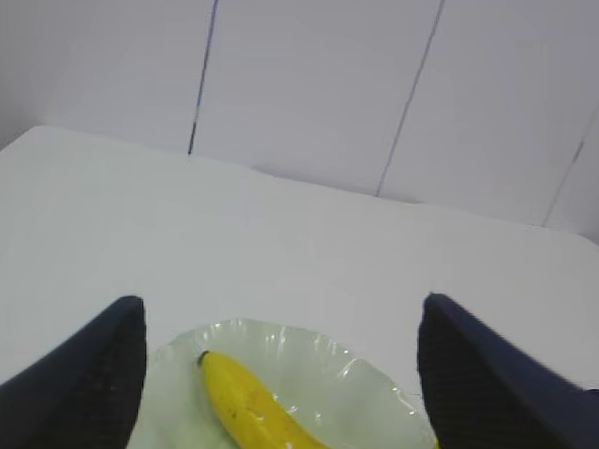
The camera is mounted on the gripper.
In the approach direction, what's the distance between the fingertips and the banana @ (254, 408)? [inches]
7.4 inches.
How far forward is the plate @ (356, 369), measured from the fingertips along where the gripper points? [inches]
9.7 inches.
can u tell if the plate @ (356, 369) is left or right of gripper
Right.
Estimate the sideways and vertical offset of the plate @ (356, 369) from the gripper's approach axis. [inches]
Right by 2.6 inches / down by 8.6 inches.
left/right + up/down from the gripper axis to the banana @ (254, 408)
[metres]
Left by 0.017 metres / down by 0.204 metres.
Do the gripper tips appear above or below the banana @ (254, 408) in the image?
Above.
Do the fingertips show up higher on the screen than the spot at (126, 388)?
Yes.
